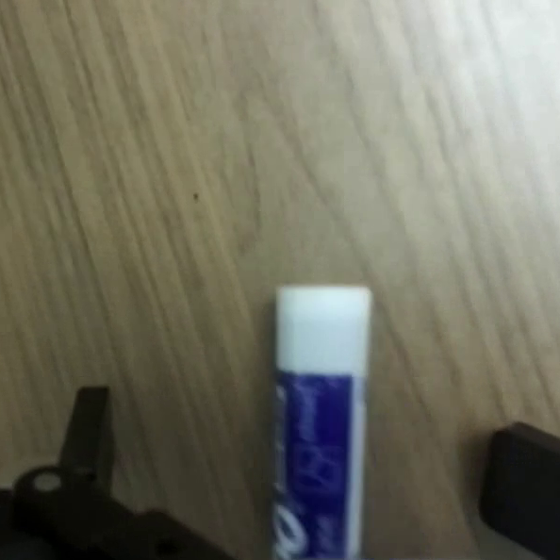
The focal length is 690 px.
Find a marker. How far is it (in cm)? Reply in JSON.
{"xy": [319, 434], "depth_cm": 14.6}
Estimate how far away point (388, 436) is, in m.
0.152
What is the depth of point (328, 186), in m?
0.153
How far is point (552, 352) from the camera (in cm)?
14.4
